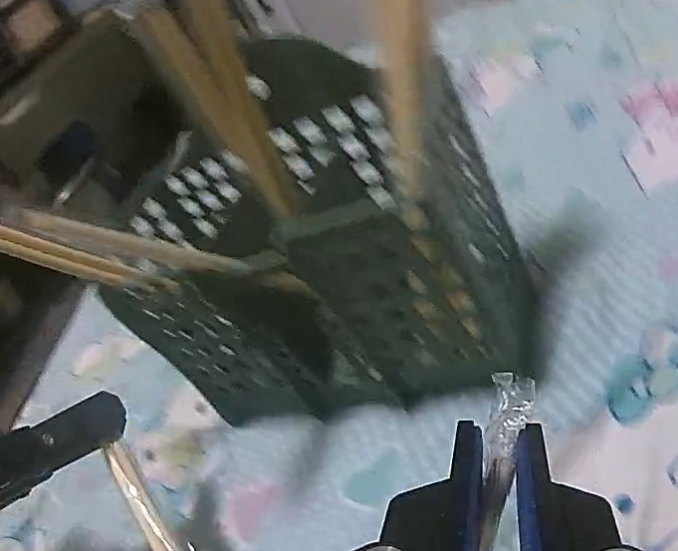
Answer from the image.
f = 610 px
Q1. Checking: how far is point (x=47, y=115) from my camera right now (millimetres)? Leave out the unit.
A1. 1377

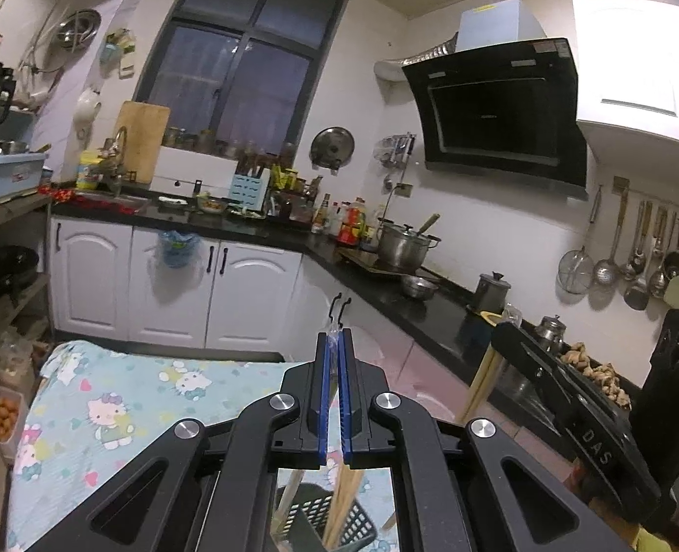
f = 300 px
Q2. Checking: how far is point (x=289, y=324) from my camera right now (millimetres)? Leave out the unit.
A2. 1522

